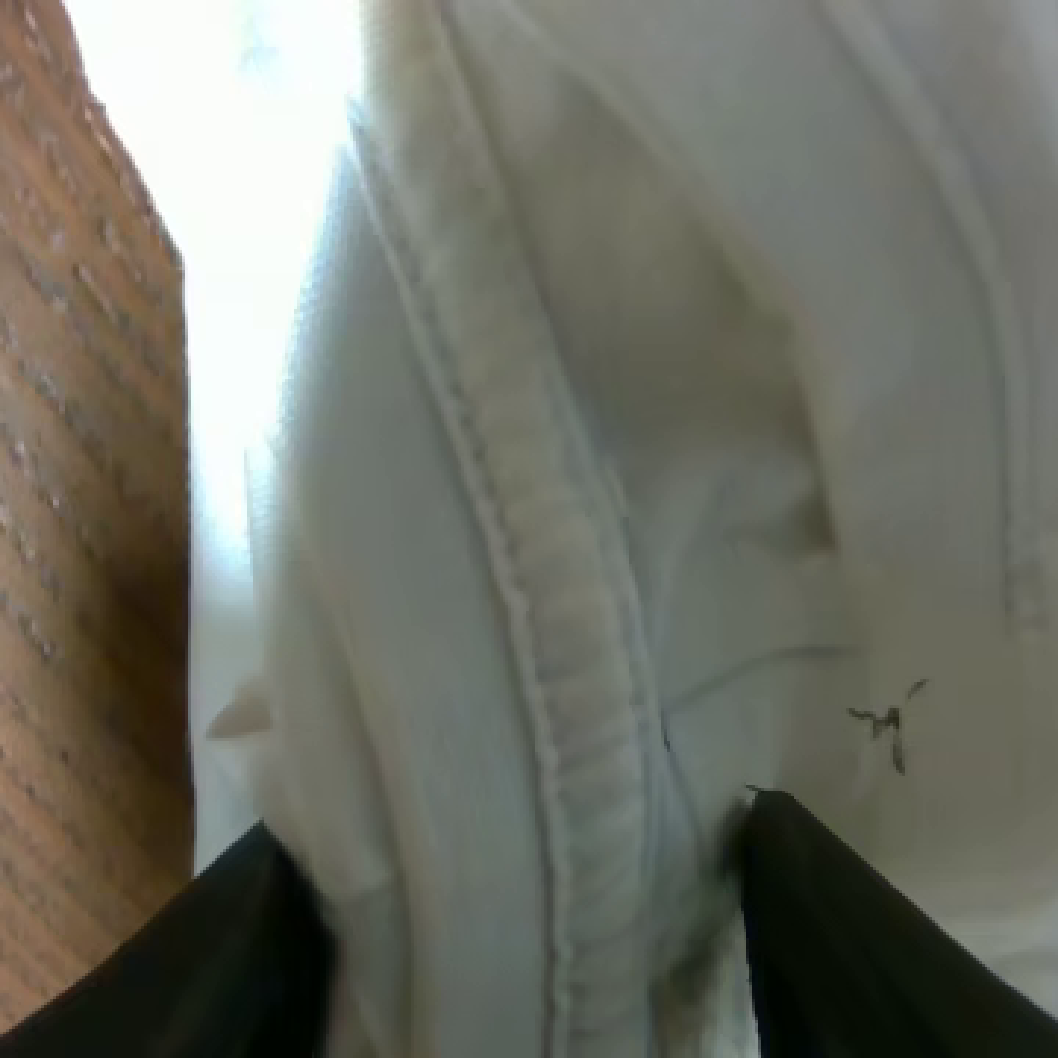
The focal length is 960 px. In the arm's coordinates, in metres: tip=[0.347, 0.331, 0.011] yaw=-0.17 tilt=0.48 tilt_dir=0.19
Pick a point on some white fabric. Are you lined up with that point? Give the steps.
White fabric: pixel (833, 357)
Where the gripper would land: (524, 874)
Offset right in the picture ≈ 0.028 m
Offset up in the picture ≈ 0.050 m
Picture right, in the arm's axes = (cos(yaw), sin(yaw)) = (cos(-0.17), sin(-0.17)) = (0.986, -0.169)
Picture up, in the arm's axes = (-sin(yaw), cos(yaw)) = (0.169, 0.986)
Move = offset right × picture right + offset up × picture up = 0.028 × (0.986, -0.169) + 0.050 × (0.169, 0.986) = (0.036, 0.045) m
Target = tip + move = (0.347, 0.331) + (0.036, 0.045) = (0.383, 0.376) m
Length of the move = √(0.036² + 0.045²) = 0.058 m
Lined up (within 0.02 m)? 0.058 ≥ 0.02, so no
